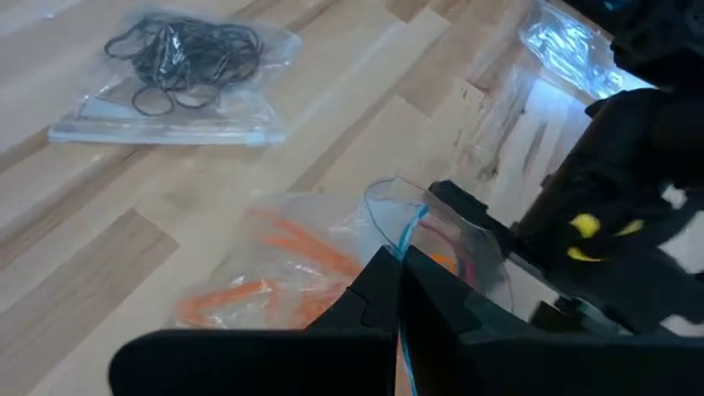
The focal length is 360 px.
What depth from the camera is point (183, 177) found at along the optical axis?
26.5 centimetres

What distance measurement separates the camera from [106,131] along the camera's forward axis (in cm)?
26.2

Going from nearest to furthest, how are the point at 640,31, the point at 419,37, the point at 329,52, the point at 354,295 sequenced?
1. the point at 354,295
2. the point at 640,31
3. the point at 329,52
4. the point at 419,37

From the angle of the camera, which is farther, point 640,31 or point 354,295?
point 640,31

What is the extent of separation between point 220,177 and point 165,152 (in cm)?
4.5

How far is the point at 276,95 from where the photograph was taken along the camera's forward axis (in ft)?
1.06

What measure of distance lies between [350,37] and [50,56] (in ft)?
0.87

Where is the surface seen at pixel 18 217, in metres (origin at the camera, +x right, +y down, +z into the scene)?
(-0.214, 0.010, 0.224)

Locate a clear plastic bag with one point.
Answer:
[331, 235]

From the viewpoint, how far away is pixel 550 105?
425 mm

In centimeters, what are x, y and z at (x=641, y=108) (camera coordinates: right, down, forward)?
(16.3, -5.3, 20.1)

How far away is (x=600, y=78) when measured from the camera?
48.1 cm

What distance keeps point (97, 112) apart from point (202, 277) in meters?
0.15

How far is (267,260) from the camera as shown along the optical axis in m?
0.26

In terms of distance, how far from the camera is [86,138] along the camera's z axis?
0.26 meters

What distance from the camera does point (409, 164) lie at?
32.8 cm

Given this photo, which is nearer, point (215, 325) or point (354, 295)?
point (354, 295)

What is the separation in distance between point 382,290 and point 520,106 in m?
0.41
